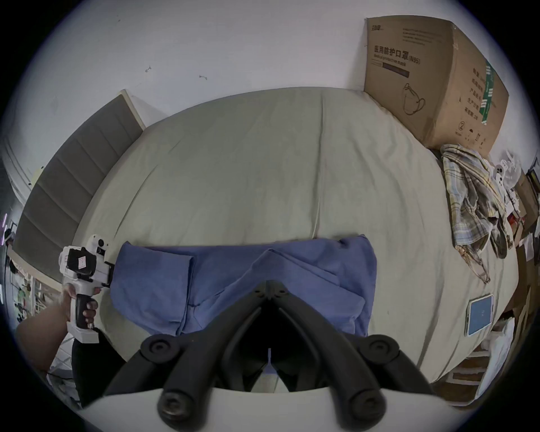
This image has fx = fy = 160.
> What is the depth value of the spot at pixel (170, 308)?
about 19.2 cm
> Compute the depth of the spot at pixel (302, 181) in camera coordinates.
about 29.5 cm
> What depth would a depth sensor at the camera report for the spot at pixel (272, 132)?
about 41.2 cm
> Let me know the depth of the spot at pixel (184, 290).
about 20.6 cm
